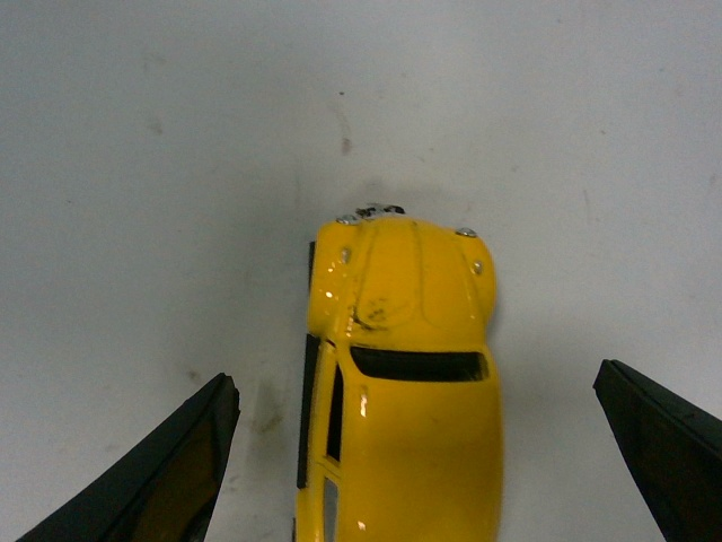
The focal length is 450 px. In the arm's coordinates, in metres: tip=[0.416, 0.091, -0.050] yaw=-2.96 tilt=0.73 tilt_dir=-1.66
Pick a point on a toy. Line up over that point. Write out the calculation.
Toy: at (401, 408)
Going straight down, the gripper lands at: (396, 377)
Offset right in the image ≈ -0.001 m
Offset up in the image ≈ -0.006 m
Image right, in the arm's axes = (cos(yaw), sin(yaw)) = (cos(-2.96), sin(-2.96)) = (-0.984, -0.181)
Image up, in the arm's axes = (-sin(yaw), cos(yaw)) = (0.181, -0.984)
Move = offset right × image right + offset up × image up = -0.001 × (-0.984, -0.181) + (-0.006) × (0.181, -0.984) = (0.000, 0.006) m
New position = tip + move = (0.416, 0.091) + (0.000, 0.006) = (0.416, 0.097) m
Distance to move = √(0.000² + 0.006²) = 0.006 m
Lined up to begin with (within 0.02 m)? 0.006 < 0.02, so yes
